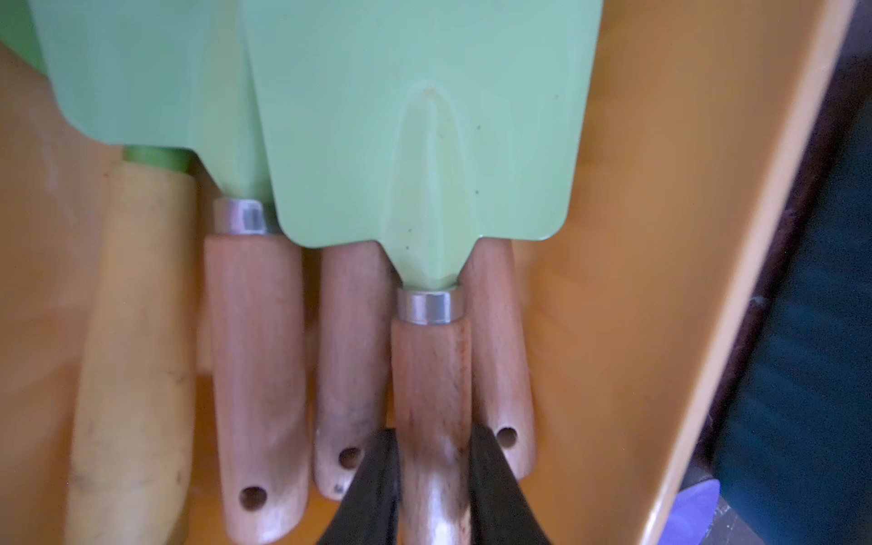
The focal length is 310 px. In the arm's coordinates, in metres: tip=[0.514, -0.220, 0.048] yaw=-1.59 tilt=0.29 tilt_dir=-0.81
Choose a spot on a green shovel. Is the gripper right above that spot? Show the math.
Green shovel: at (425, 188)
Where the gripper would land: (434, 444)
Gap right in the picture ~ -0.003 m
Gap up in the picture ~ 0.073 m
Picture right, in the arm's axes = (cos(yaw), sin(yaw)) = (cos(-1.59), sin(-1.59)) = (-0.019, -1.000)
Picture up, in the arm's axes = (-sin(yaw), cos(yaw)) = (1.000, -0.019)
Move = gap right * picture right + gap up * picture up = -0.003 * (-0.019, -1.000) + 0.073 * (1.000, -0.019) = (0.073, 0.002) m
New position = tip + move = (0.514, -0.220) + (0.073, 0.002) = (0.587, -0.218) m
Length of the move = sqrt(0.073**2 + 0.002**2) = 0.073 m
Lined up (within 0.02 m)? 0.073 >= 0.02, so no
